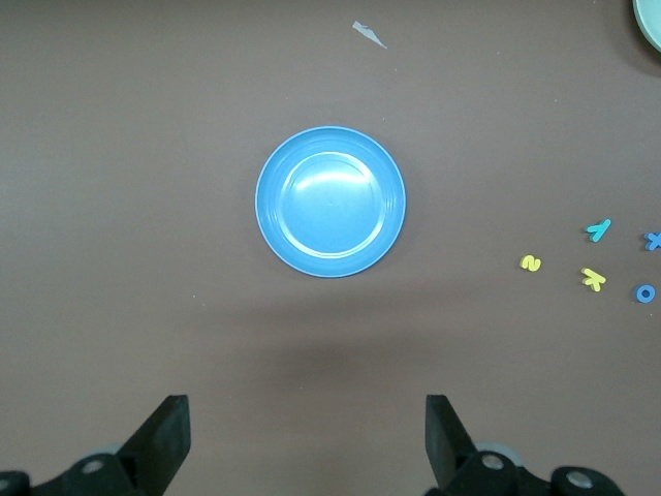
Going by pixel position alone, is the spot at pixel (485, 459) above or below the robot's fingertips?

below

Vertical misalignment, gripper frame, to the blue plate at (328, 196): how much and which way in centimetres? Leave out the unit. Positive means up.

+10

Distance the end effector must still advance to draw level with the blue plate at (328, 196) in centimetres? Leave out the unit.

39

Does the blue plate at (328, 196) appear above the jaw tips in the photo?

yes

